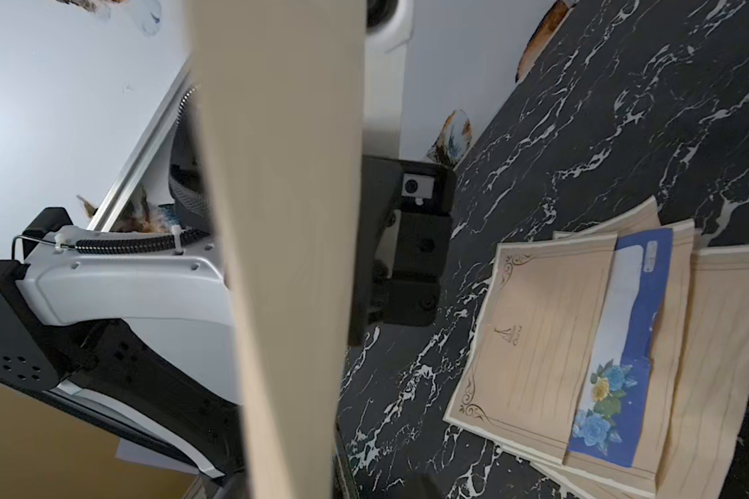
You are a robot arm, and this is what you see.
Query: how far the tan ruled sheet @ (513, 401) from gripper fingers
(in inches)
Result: 13.9
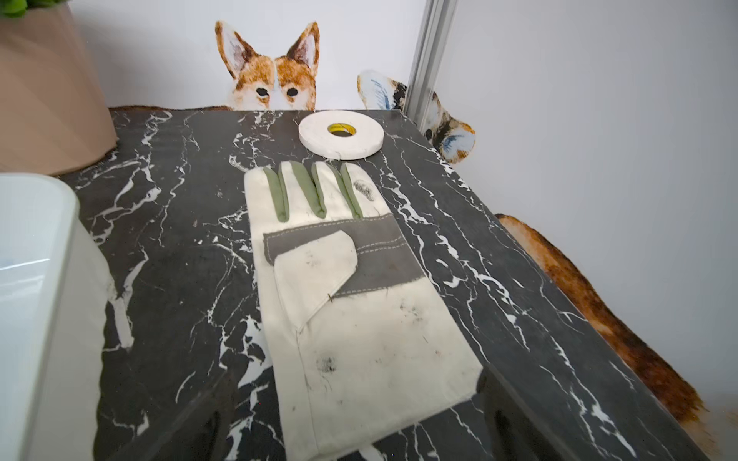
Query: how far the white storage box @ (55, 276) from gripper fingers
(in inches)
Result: 5.7
